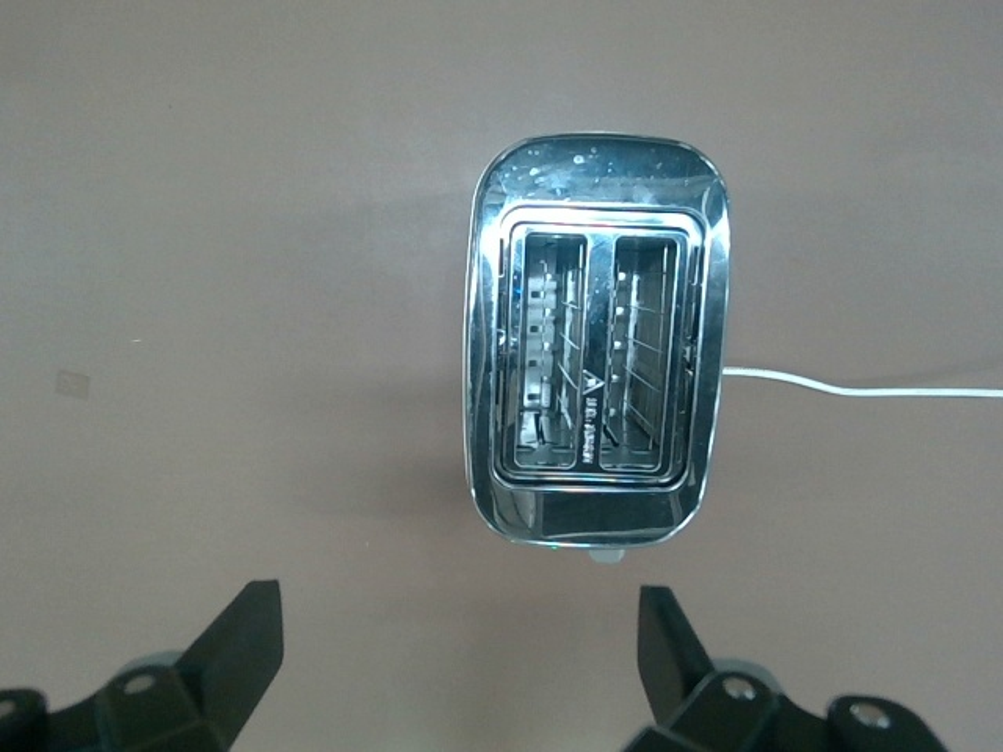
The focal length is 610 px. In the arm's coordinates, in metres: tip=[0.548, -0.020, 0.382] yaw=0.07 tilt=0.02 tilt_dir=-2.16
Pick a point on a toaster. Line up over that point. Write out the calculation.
Toaster: at (596, 337)
Going straight down, the gripper lands at: (488, 432)
Gap right in the picture ≈ 0.065 m
Gap up in the picture ≈ 0.057 m
Picture right, in the arm's axes = (cos(yaw), sin(yaw)) = (cos(0.07), sin(0.07)) = (0.998, 0.070)
Picture up, in the arm's axes = (-sin(yaw), cos(yaw)) = (-0.070, 0.998)
Move = gap right × picture right + gap up × picture up = 0.065 × (0.998, 0.070) + 0.057 × (-0.070, 0.998) = (0.061, 0.061) m
Target = tip + move = (0.548, -0.020) + (0.061, 0.061) = (0.609, 0.041) m
Distance to move = √(0.061² + 0.061²) = 0.086 m
Lined up to begin with (within 0.02 m)? 0.086 ≥ 0.02, so no
